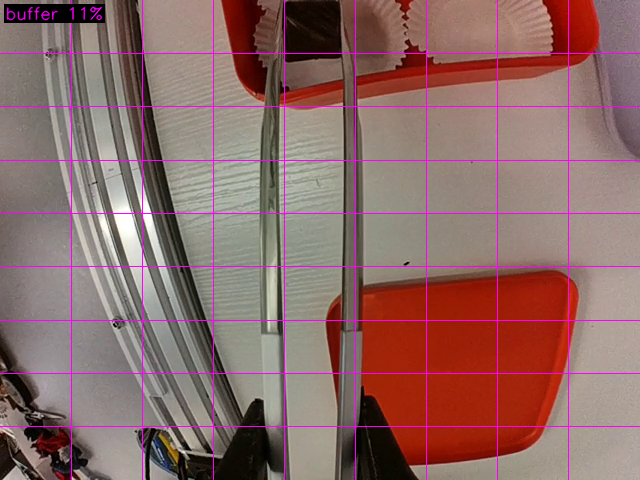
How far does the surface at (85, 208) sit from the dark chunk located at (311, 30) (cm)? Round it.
23 cm
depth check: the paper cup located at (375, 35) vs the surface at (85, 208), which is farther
the surface at (85, 208)
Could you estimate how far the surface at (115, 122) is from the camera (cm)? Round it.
21 cm
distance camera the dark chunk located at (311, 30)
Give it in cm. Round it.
12 cm
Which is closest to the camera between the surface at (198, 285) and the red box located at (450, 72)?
the red box located at (450, 72)
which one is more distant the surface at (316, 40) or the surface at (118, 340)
the surface at (118, 340)
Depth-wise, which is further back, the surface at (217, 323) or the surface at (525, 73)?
the surface at (217, 323)
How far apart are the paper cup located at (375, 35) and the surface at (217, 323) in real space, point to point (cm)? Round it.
23 cm
